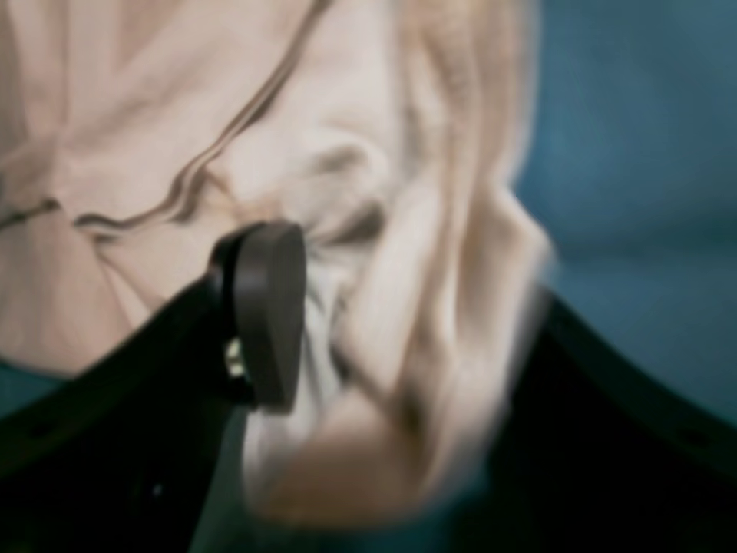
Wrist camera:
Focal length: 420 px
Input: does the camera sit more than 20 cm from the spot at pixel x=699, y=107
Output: No.
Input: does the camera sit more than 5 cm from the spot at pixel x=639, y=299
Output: Yes.
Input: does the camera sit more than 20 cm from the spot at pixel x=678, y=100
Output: No.
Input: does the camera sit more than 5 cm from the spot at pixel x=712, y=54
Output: Yes.
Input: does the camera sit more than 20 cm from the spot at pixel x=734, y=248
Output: No.
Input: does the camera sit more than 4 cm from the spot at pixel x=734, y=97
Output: Yes.
